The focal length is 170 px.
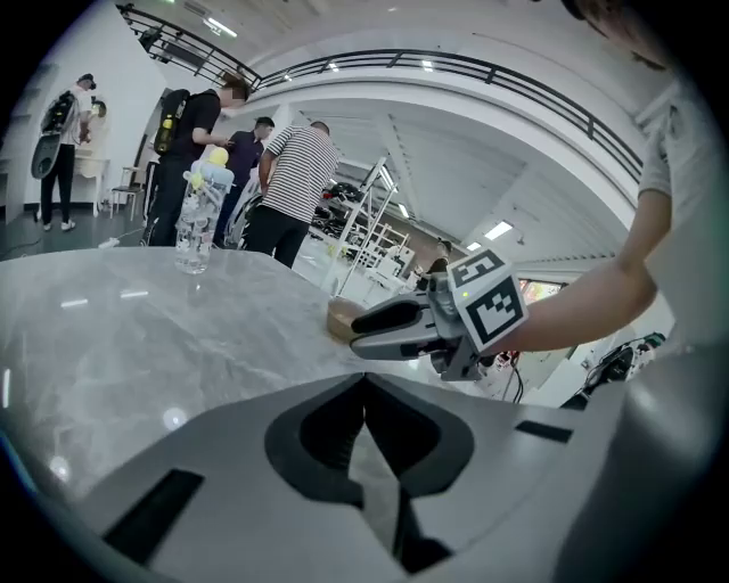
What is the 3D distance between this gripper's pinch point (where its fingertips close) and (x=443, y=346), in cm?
10.3

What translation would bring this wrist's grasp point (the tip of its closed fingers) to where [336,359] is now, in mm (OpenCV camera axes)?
(-55, 69, 176)

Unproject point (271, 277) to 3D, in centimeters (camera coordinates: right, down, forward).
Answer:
(-24.3, -3.2, 42.3)

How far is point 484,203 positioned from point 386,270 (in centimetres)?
231.2

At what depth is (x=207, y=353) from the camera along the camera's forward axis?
0.167m

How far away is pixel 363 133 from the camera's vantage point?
2481mm

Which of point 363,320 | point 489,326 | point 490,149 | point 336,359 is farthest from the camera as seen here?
point 490,149

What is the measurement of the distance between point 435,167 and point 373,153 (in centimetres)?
140.6

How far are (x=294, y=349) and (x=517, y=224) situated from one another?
12.407 feet

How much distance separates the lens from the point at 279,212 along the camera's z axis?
0.930m

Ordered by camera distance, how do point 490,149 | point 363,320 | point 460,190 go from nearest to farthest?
point 363,320 < point 490,149 < point 460,190

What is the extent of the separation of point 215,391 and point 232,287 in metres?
0.228

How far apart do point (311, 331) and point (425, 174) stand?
3711 mm

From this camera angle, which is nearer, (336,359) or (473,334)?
(473,334)

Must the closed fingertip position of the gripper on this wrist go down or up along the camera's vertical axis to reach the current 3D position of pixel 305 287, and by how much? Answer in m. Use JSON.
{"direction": "up", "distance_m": 0.058}

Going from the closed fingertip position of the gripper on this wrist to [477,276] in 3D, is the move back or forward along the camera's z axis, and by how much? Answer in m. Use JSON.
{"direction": "forward", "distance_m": 0.033}

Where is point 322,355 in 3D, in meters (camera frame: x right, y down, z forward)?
(-0.069, 0.113, 0.276)

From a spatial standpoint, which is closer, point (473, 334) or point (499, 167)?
point (473, 334)

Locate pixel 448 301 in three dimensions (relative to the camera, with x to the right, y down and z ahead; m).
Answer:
(0.089, 0.012, 0.168)

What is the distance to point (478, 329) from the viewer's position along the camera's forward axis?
5.42 inches

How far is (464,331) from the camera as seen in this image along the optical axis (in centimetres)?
14.2

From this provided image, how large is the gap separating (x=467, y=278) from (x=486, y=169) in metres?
2.858

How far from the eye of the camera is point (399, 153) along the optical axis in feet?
8.131

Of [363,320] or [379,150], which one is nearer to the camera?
[363,320]

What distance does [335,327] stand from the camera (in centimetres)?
33.0

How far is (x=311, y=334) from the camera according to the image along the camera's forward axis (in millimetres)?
312

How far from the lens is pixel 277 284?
40.8 cm
